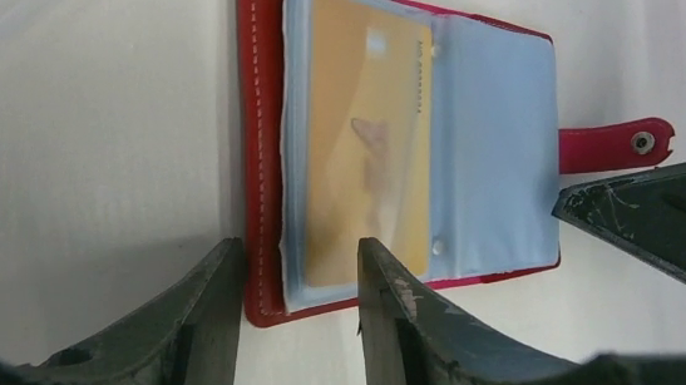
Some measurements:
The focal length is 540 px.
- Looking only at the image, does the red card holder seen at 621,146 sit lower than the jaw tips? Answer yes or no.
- no
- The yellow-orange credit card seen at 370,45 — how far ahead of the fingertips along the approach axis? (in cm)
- ~5.7 centimetres
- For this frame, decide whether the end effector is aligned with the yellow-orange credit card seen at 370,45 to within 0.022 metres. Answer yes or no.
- no
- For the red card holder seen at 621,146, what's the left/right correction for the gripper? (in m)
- 0.135 metres to the right
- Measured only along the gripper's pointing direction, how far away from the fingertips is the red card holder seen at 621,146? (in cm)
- ~7.5 centimetres
